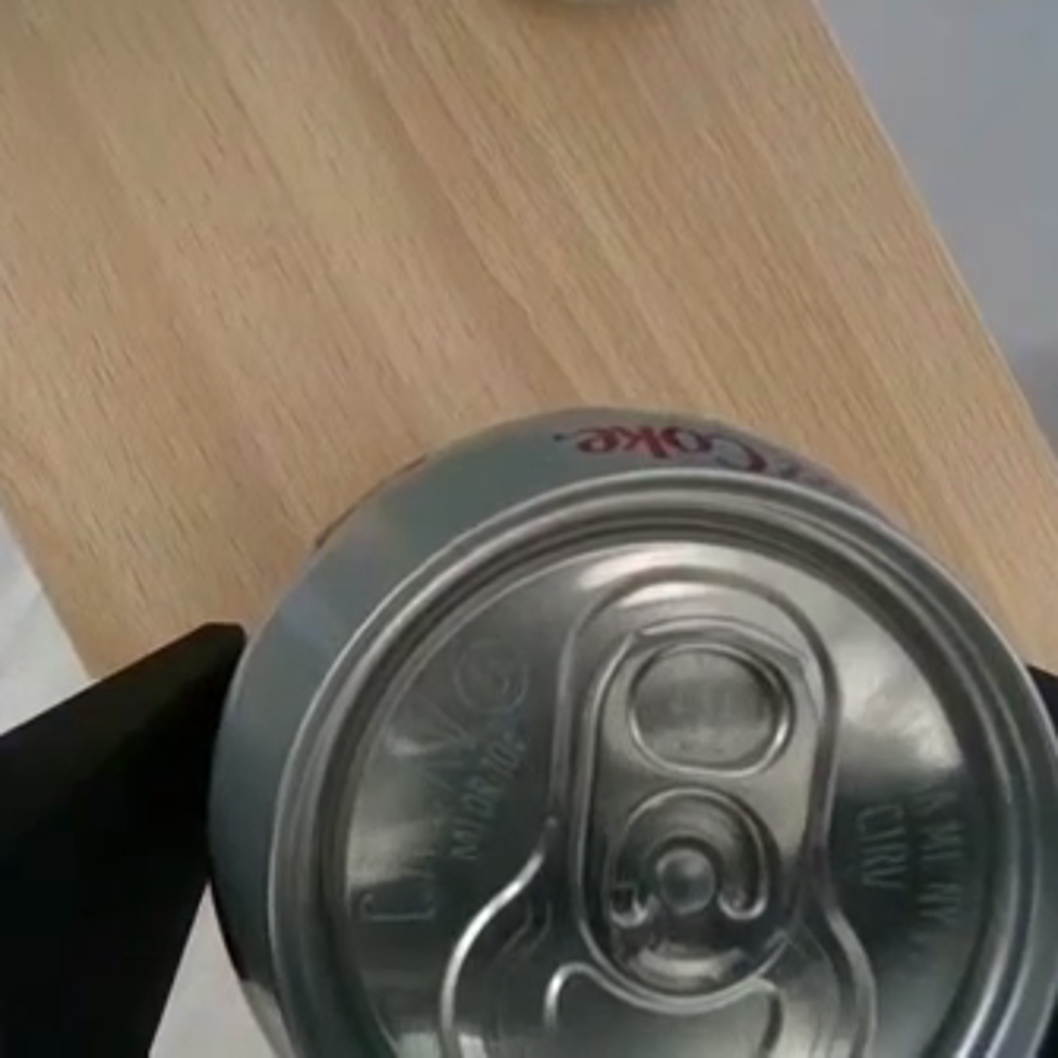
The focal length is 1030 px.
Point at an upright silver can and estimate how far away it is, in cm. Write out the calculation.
Position in the image: (645, 759)
Endpoints: (219, 737), (1053, 737)
Apparent span = 1053 - 219 = 834 px
Physical span ≈ 6.3 cm
Depth = focal length * physical span / apparent span = 1030 * 6.3 / 834 = 7.8 cm
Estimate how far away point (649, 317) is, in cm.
20.8
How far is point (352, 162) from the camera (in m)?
0.201
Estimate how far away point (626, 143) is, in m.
0.211
